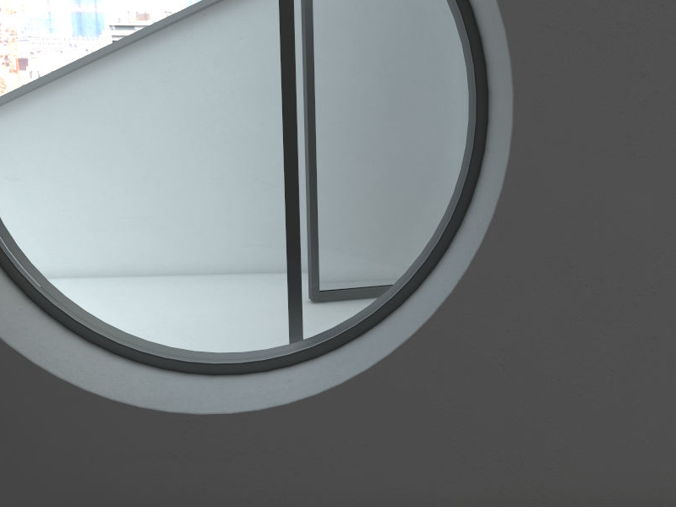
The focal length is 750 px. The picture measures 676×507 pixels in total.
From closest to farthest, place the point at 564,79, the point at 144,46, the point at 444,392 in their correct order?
the point at 564,79, the point at 444,392, the point at 144,46

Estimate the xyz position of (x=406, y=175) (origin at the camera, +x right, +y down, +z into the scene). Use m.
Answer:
(4.41, -5.07, 48.54)

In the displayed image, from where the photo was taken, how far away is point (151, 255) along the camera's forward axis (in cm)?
2176

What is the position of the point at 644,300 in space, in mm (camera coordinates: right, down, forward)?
(749, 114, 1844)

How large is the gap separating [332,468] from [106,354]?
0.70 metres

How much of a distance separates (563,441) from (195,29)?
68.9 ft

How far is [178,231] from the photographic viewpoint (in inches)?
862

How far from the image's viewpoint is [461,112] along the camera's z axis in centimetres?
4771

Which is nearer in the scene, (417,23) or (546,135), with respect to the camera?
(546,135)

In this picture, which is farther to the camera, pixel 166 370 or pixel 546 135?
pixel 166 370

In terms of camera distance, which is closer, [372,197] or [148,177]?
[148,177]

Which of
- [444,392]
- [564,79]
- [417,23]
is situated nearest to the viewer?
[564,79]

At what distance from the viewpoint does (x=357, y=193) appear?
160 feet

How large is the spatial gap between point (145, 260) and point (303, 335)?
16.9 meters

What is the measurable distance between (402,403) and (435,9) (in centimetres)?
4771

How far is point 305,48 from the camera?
123ft

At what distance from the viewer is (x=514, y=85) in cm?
174

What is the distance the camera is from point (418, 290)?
2072 millimetres

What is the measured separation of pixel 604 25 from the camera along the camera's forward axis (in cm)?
172

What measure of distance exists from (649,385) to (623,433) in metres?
0.14

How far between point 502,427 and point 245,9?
20929 millimetres

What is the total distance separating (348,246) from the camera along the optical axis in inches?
1924

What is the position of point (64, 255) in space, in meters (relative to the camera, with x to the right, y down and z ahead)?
(-7.77, 0.06, 21.20)
